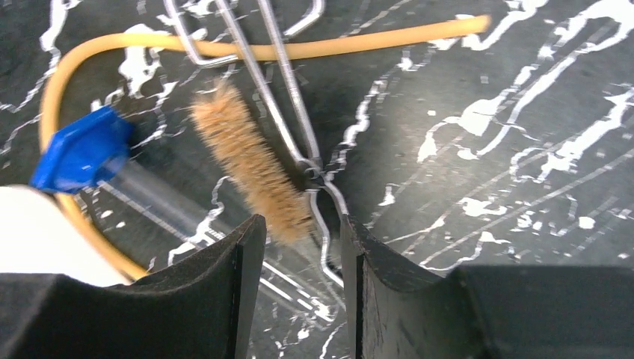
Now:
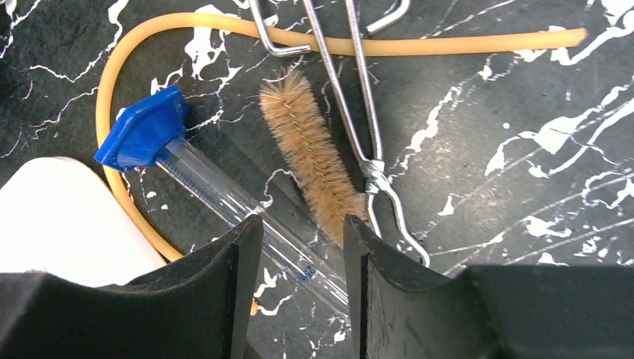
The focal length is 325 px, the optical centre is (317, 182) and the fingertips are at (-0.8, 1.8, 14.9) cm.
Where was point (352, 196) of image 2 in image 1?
[293, 195]
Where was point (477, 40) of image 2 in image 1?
[392, 34]
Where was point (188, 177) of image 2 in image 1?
[135, 194]
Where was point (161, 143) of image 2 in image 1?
[100, 163]
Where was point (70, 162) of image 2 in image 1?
[23, 190]
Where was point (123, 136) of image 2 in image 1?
[57, 160]
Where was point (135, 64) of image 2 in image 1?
[75, 88]
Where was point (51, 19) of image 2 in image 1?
out of view
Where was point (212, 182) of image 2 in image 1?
[160, 196]
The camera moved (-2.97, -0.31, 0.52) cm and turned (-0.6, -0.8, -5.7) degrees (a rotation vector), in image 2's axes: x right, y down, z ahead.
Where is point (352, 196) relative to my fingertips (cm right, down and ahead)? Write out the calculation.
Same point in image 1: (293, 195)
Lens distortion: small
With the camera's turn undone = (293, 195) rotated by (0.6, 0.8, 5.7) degrees = (297, 189)
Disparity in x = 297 - 352 = -55 px
Pixels from centre = 297 - 317 = -20 px
Depth = (focal length * move right - pixels from centre * move ahead) / disparity = (325 * (-2.97) - (-20) * 0.52) / (-55) = (-965.25 - (-10.4)) / (-55) = -954.85 / (-55) = 17.4 cm
Right of the camera = (x - centre x) * depth / focal length = (352 - 317) * 17.4 / 325 = 1.9 cm
Down from the camera = (y - centre y) * depth / focal length = (196 - 182) * 17.4 / 325 = 0.7 cm
From the fingertips = (right, down, depth) - fingertips = (1.9, 0.7, 17.4) - (-0.8, 1.8, 14.9) = (2.7, -1.1, 2.5) cm
Between the fingers? no
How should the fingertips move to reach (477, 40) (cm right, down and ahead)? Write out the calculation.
Same point in image 1: (392, 34)
Lens distortion: small
With the camera's turn undone = (392, 34) rotated by (0.6, 0.8, 5.7) degrees = (412, 38)
Disparity in x = 412 - 477 = -65 px
Pixels from centre = 412 - 317 = 95 px
Depth = (focal length * move right - pixels from centre * move ahead) / disparity = (325 * (-2.97) - 95 * 0.52) / (-65) = (-965.25 - 49.4) / (-65) = -1014.65 / (-65) = 15.6 cm
Right of the camera = (x - centre x) * depth / focal length = (477 - 317) * 15.6 / 325 = 7.7 cm
Down from the camera = (y - centre y) * depth / focal length = (40 - 182) * 15.6 / 325 = -6.8 cm
From the fingertips = (right, down, depth) - fingertips = (7.7, -6.8, 15.6) - (-0.8, 1.8, 14.9) = (8.5, -8.6, 0.7) cm
Between the fingers? no
